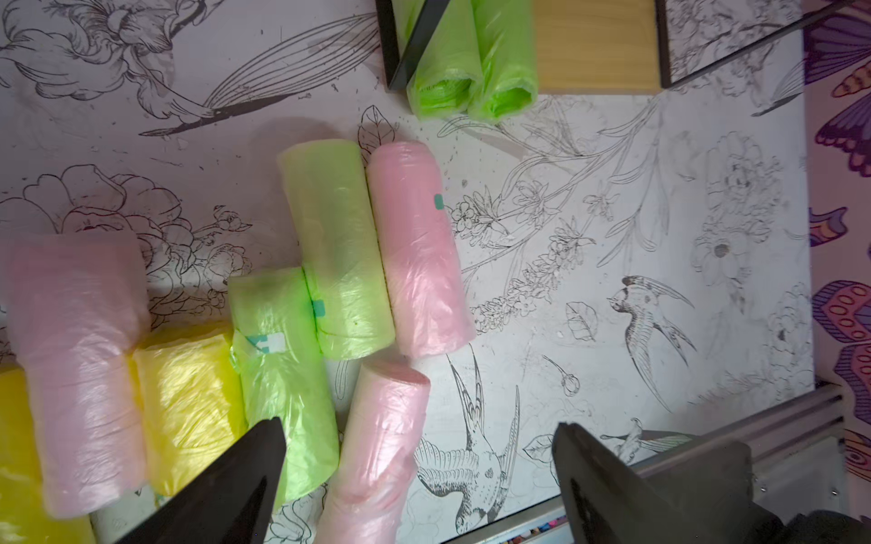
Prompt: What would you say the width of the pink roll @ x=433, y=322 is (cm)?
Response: 5.1

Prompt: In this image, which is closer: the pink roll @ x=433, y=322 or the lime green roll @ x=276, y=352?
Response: lime green roll

